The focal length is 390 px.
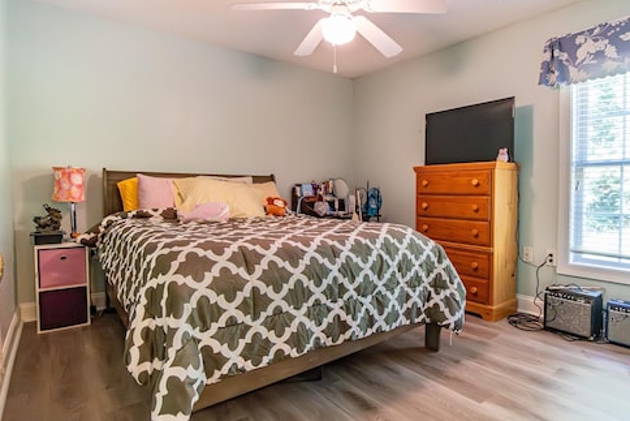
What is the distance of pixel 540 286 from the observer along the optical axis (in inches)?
120

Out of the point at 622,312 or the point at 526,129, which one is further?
the point at 526,129

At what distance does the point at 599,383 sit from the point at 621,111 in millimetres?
1876

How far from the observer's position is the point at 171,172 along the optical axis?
3726mm

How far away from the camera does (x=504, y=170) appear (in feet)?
9.77

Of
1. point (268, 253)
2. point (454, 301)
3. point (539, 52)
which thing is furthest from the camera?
point (539, 52)

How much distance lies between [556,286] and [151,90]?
12.4 feet

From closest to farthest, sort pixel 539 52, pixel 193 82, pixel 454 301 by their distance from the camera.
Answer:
1. pixel 454 301
2. pixel 539 52
3. pixel 193 82

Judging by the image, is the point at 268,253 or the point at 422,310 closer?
the point at 268,253

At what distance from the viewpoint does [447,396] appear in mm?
1891

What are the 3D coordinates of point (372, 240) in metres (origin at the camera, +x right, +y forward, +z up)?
(0.33, 2.15, -0.17)

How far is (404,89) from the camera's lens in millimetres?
4243

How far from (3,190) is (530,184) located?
382 cm

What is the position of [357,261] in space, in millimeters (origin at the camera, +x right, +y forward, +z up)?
(228, 2025, -264)

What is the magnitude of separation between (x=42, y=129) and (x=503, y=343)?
375 cm

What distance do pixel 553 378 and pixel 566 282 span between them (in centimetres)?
114

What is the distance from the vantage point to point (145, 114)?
361cm

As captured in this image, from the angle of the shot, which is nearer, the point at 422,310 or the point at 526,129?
the point at 422,310

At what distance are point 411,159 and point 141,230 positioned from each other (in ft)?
9.34

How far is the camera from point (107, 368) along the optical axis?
7.83ft

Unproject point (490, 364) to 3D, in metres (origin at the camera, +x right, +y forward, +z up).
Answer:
(1.04, 2.23, -0.91)

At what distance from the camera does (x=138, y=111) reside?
3.58m

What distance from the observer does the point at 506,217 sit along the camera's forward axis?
306 centimetres
